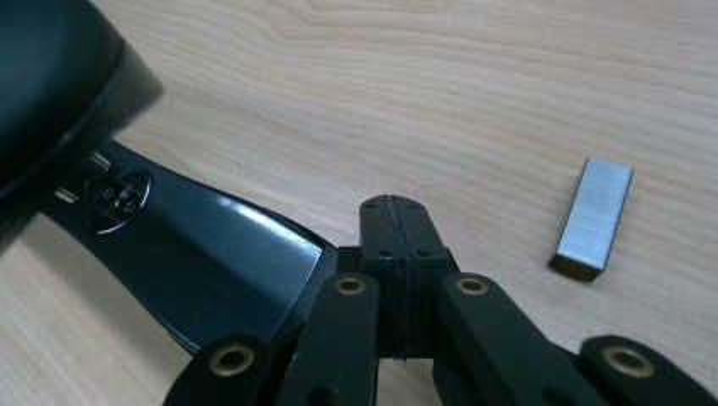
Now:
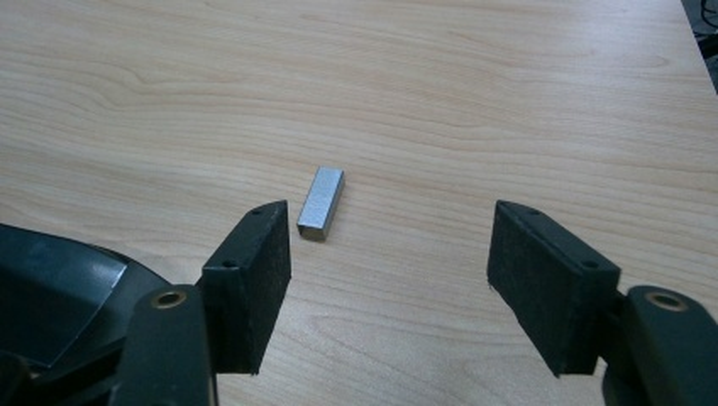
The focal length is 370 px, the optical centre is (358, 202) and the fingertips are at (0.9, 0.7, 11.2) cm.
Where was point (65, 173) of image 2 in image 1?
[228, 120]
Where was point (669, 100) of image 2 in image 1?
out of view
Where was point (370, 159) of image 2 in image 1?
[665, 152]
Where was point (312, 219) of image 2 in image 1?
[584, 248]
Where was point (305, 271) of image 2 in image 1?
[561, 330]
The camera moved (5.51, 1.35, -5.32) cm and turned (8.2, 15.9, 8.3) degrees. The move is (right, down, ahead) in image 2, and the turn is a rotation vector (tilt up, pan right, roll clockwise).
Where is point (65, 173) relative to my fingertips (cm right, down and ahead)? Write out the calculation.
In image 1: (228, 120)
Lens distortion: small, but the shift is too small to rely on once the turn is undone
Depth by eye ≈ 20.2 cm
Right of the camera ≈ -16.2 cm
Down from the camera ≈ -1.6 cm
From the fingertips = (right, down, depth) − fingertips = (-16.2, -1.6, 20.2) − (0.9, 0.7, 11.2) = (-17.1, -2.3, 9.0) cm
Between the fingers? no
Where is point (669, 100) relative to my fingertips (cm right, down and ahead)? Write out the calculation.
In image 1: out of view, so can't triangulate
Depth by eye ≈ 21.3 cm
Right of the camera ≈ 18.2 cm
Down from the camera ≈ -5.9 cm
From the fingertips = (right, down, depth) − fingertips = (18.2, -5.9, 21.3) − (0.9, 0.7, 11.2) = (17.3, -6.6, 10.1) cm
Between the fingers? no
